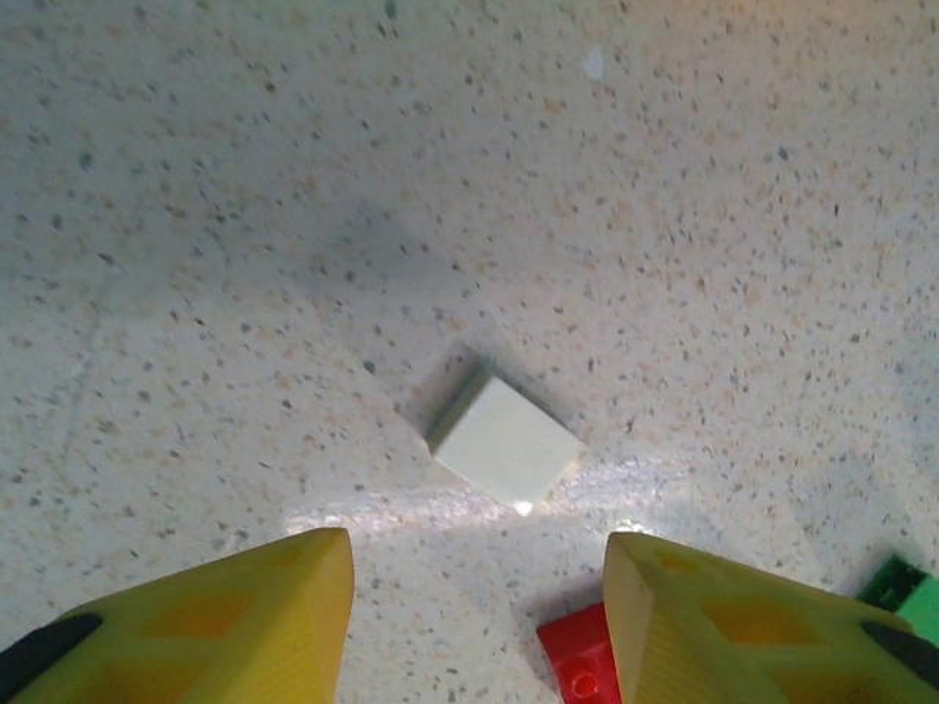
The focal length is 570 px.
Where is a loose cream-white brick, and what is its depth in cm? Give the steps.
Location: (502, 442)
Edges: (449, 399), (553, 485)
Apparent span = sqrt((553 - 449)**2 + (485 - 399)**2) = 135 px
Actual span ~ 4.3 cm
Distance from the camera = focal length * actual span / apparent span = 570 * 4.3 / 135 = 18.2 cm
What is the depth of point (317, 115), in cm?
16.4
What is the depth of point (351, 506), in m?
0.186
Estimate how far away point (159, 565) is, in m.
0.178
